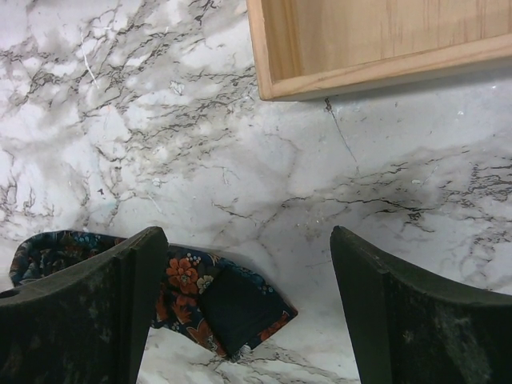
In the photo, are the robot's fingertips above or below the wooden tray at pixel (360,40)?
below
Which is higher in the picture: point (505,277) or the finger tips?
the finger tips
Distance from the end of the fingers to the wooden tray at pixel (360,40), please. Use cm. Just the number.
10.7
